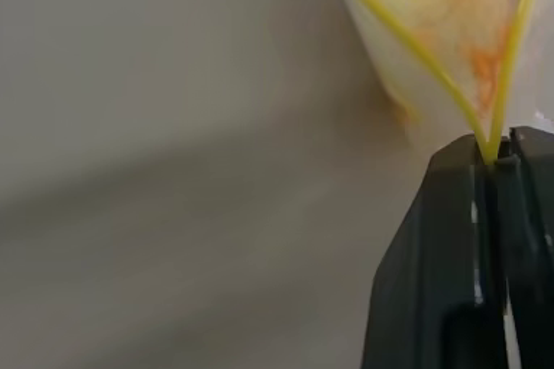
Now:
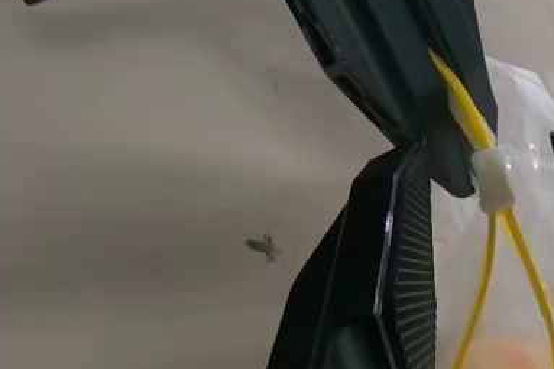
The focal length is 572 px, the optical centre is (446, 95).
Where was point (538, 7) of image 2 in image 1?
out of view
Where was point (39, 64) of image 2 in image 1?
out of view
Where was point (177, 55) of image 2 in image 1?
out of view
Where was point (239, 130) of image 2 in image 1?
out of view
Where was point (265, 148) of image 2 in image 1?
out of view
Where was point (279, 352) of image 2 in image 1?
on the gripper
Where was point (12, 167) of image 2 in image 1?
out of view
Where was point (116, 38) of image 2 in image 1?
out of view
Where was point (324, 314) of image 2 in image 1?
on the gripper
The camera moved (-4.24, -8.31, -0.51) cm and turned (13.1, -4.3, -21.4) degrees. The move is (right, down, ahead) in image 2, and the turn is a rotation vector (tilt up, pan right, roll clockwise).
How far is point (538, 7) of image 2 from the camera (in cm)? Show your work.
Same point in image 1: out of view, so can't triangulate
Estimated depth ~ 32.9 cm
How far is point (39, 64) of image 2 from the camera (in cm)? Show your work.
Same point in image 1: out of view, so can't triangulate
Estimated depth ~ 12.5 cm
